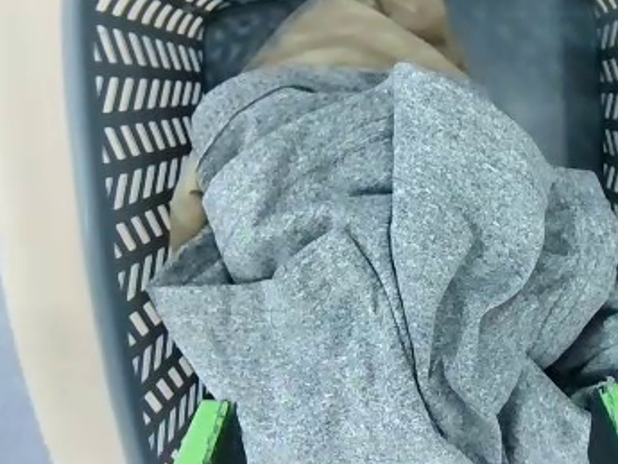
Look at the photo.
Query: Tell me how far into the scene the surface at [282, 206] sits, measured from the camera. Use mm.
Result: 209 millimeters
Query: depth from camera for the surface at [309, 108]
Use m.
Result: 0.213 meters
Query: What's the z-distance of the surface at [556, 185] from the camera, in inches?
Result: 8.9 inches
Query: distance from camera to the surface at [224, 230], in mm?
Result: 222 millimeters
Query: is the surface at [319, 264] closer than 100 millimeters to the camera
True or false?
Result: False
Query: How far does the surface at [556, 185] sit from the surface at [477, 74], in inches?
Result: 3.9 inches
